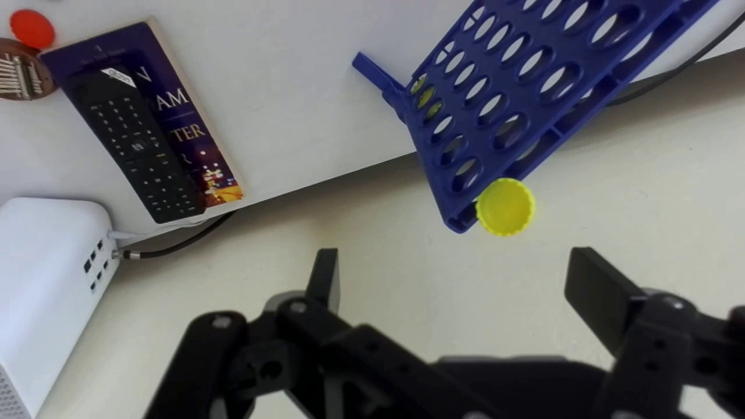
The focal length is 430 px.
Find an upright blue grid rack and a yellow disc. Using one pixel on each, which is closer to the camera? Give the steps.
Upright blue grid rack: pixel (443, 174), depth ≈ 27.0 cm
Yellow disc: pixel (506, 208), depth ≈ 23.1 cm
Compare the depths: 23.1 < 27.0
Closer: yellow disc
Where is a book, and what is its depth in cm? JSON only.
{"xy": [174, 102], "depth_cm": 40.3}
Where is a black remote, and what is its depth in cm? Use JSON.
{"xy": [137, 145], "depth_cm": 39.7}
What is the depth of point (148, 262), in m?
0.556
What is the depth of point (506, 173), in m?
0.233
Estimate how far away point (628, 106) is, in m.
0.517
